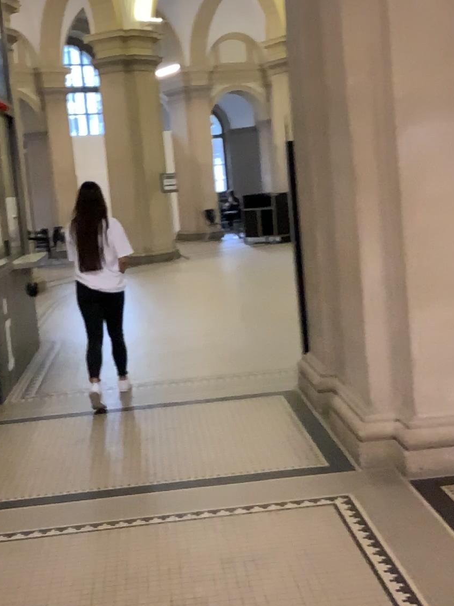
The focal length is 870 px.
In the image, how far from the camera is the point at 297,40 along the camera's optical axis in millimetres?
4811

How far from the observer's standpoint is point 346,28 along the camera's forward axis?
4409mm

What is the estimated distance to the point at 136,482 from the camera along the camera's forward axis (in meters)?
4.56

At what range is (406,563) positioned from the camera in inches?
136

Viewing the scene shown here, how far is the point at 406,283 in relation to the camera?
443cm

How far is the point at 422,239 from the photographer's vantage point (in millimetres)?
4357

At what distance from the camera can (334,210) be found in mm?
4757

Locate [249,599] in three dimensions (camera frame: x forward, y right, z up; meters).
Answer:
(3.27, 0.08, -1.09)

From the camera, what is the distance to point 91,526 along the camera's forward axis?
406 cm

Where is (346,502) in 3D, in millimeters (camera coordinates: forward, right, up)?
(4111, 554, -925)

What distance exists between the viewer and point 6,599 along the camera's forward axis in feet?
11.2
